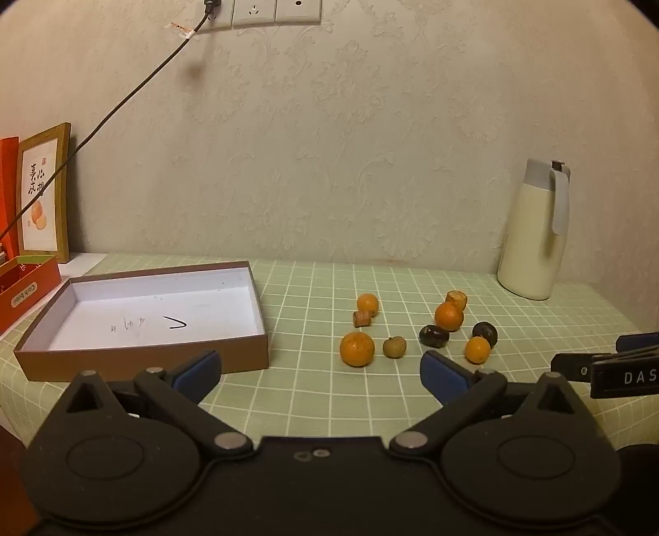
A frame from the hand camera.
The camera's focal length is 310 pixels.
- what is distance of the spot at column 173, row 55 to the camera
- Maybe 0.396 metres.
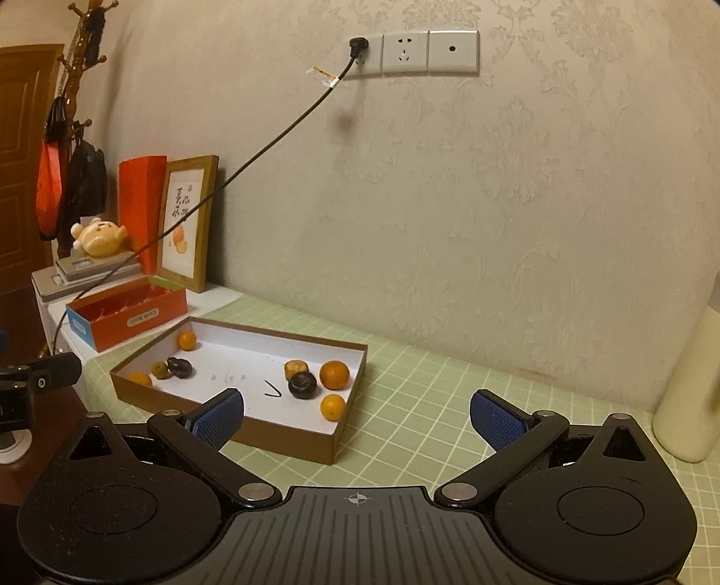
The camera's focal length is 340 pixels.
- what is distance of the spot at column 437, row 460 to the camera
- Maybe 0.360 metres.
